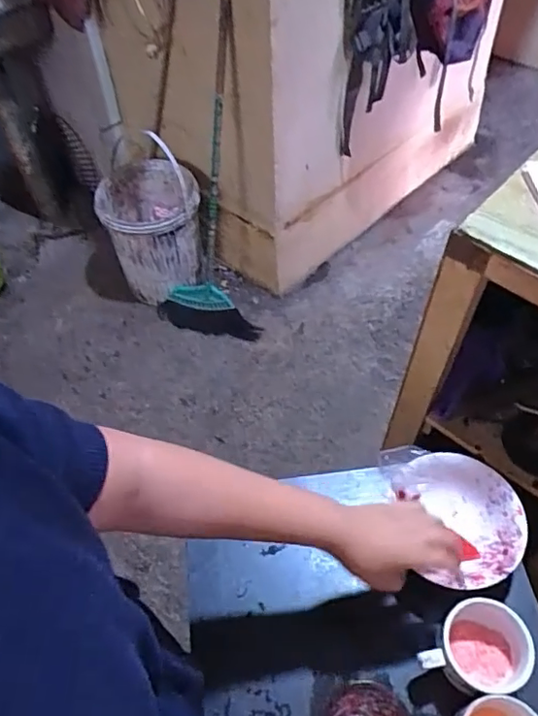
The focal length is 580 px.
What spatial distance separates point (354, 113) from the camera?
4.908 ft

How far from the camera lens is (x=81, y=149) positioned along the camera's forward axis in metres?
1.874

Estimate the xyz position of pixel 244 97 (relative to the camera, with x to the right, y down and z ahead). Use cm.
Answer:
(-5.8, -61.6, 135.9)

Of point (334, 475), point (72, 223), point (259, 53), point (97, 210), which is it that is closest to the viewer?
point (334, 475)

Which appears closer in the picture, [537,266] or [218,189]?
[537,266]

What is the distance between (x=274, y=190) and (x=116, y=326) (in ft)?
2.071

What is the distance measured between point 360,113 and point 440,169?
663 millimetres

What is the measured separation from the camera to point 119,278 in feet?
5.814

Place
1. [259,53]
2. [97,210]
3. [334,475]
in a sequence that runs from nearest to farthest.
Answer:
[334,475] → [259,53] → [97,210]

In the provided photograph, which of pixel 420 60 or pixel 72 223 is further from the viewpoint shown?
pixel 72 223

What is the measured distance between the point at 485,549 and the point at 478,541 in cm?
1.2

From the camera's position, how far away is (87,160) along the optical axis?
1889 millimetres

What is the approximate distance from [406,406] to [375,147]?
1080 millimetres

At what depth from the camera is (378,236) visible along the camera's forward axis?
6.120 ft

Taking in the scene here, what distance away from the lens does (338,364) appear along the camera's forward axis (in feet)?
5.453

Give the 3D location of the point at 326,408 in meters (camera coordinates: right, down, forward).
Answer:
(0.157, 0.138, 1.561)

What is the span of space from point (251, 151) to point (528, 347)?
2.981 feet

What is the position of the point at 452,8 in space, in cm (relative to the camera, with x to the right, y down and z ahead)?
(41.7, -79.8, 131.1)

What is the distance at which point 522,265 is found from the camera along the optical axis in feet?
1.829

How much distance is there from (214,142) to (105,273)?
541 mm

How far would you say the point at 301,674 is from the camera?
0.616m

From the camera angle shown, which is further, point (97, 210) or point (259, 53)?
point (97, 210)

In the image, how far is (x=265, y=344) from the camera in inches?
66.50
